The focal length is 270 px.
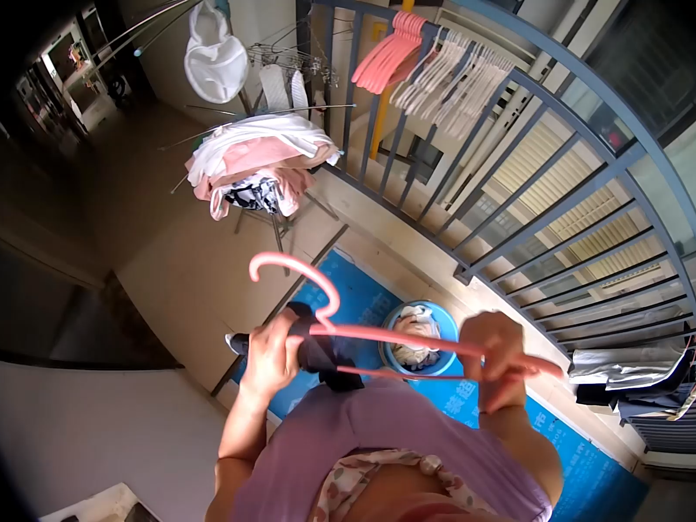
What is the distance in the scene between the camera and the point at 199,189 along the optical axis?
705 mm

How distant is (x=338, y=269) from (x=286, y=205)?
2.279ft

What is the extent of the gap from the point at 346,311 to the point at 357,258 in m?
0.293

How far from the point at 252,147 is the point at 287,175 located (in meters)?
0.149

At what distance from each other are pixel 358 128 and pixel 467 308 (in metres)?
1.364

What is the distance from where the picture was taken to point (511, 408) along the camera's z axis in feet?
0.971

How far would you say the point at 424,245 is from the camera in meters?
1.349

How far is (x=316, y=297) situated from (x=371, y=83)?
106.0 centimetres

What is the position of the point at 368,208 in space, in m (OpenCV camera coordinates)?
(0.106, -0.284, 1.425)

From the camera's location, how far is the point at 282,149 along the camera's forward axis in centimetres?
68.2

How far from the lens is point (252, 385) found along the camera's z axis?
10.95 inches

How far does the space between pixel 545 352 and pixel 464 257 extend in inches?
30.41

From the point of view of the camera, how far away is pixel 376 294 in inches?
55.92

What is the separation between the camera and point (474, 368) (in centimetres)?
19.4

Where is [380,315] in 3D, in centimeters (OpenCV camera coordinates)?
(17.0, 28.5, 136.7)

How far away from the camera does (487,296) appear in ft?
4.265

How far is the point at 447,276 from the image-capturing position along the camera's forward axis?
1.388 metres

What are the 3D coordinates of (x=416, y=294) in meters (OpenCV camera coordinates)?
(0.377, 0.183, 1.429)
